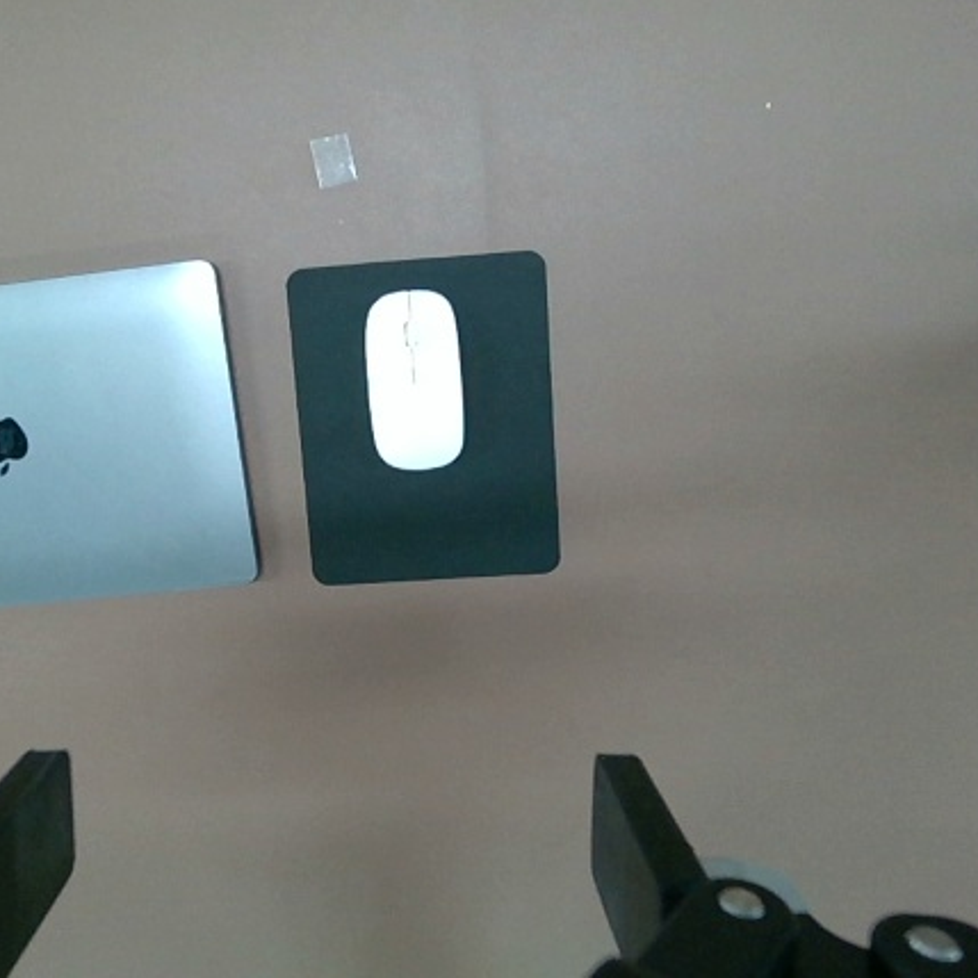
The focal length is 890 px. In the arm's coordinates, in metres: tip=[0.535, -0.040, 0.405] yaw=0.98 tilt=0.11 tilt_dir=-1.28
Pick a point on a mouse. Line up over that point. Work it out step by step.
Mouse: pixel (416, 381)
Where the gripper would land: (420, 425)
Gap right in the picture ~ -0.002 m
Gap up in the picture ~ 0.029 m
Picture right, in the arm's axes = (cos(yaw), sin(yaw)) = (cos(0.98), sin(0.98)) = (0.557, 0.830)
Picture up, in the arm's axes = (-sin(yaw), cos(yaw)) = (-0.830, 0.557)
Move = gap right * picture right + gap up * picture up = -0.002 * (0.557, 0.830) + 0.029 * (-0.830, 0.557) = (-0.025, 0.014) m
New position = tip + move = (0.535, -0.040) + (-0.025, 0.014) = (0.510, -0.026) m
Length of the move = sqrt((-0.025)**2 + 0.014**2) = 0.029 m
Lined up to begin with (within 0.02 m)? 0.029 >= 0.02, so no
